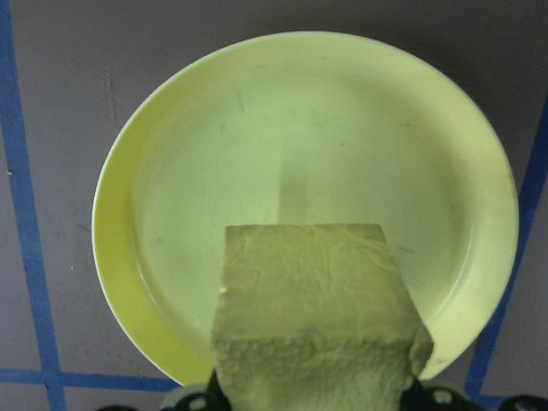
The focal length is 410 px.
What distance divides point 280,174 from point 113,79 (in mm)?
83

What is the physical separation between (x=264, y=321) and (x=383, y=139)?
104 millimetres

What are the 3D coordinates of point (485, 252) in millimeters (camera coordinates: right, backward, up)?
(98, -189, -22)

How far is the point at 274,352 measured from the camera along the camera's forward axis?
0.112m

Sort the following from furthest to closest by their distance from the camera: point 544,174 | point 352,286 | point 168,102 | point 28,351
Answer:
point 28,351 → point 544,174 → point 168,102 → point 352,286

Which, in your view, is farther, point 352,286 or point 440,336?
point 440,336

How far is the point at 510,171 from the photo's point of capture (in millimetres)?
172

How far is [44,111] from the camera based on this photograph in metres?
0.181

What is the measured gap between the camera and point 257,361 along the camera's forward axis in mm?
112

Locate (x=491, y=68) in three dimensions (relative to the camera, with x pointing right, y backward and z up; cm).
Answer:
(9.2, -17.3, 5.8)

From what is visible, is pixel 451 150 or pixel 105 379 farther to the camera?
pixel 105 379

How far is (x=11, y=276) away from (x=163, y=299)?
0.262 ft

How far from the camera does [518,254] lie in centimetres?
20.3

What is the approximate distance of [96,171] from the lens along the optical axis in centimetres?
19.0

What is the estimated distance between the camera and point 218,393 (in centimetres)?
11.7

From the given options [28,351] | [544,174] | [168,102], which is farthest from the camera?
[28,351]

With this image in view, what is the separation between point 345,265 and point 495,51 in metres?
0.115

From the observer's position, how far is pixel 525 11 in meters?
0.166

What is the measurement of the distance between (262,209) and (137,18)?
9.6cm

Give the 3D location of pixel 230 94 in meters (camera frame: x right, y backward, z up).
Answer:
(-0.018, -0.174, 0.047)

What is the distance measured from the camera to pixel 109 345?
0.225 metres

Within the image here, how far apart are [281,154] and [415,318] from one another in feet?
0.311
